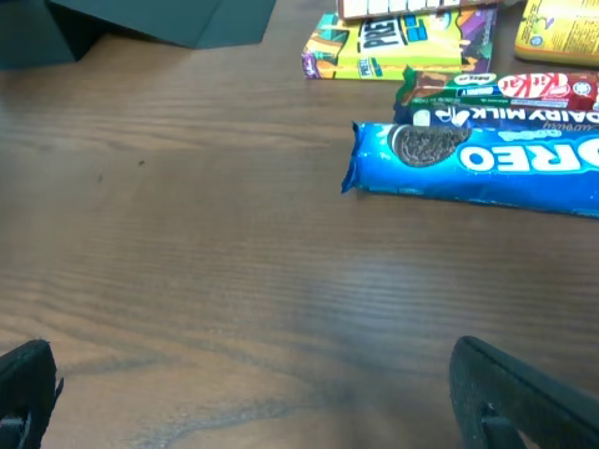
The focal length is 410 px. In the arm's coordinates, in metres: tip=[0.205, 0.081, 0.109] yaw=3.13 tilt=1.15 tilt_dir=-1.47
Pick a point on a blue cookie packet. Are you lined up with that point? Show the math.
Blue cookie packet: pixel (553, 170)
Where the gripper would land if lowered straight down: below the picture
Offset right in the picture ≈ 0.147 m
Offset up in the picture ≈ 0.127 m
Picture right, in the arm's axes = (cos(yaw), sin(yaw)) = (cos(3.13), sin(3.13)) = (-1.000, 0.012)
Picture up, in the arm's axes = (-sin(yaw), cos(yaw)) = (-0.012, -1.000)
Move = offset right × picture right + offset up × picture up = 0.147 × (-1.000, 0.012) + 0.127 × (-0.012, -1.000) = (-0.149, -0.125) m
New position = tip + move = (0.205, 0.081) + (-0.149, -0.125) = (0.056, -0.044) m
Distance to move = √((-0.149)² + (-0.125)²) = 0.194 m
Lined up (within 0.02 m)? 0.194 ≥ 0.02, so no
